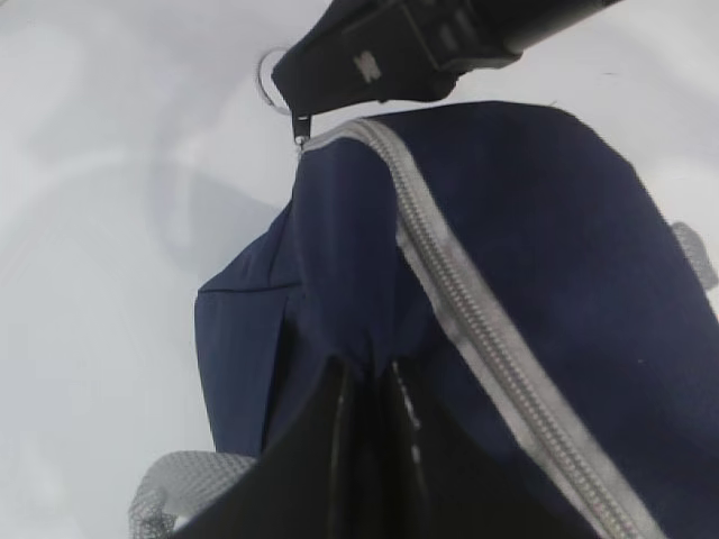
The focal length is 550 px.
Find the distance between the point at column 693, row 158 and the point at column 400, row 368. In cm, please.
approx. 41 cm

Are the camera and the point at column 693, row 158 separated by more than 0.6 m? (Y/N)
N

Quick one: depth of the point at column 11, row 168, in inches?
approx. 15 in

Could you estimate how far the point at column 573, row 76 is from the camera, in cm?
approx. 44 cm

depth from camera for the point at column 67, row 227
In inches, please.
approx. 15 in

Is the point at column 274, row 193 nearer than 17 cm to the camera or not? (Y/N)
N

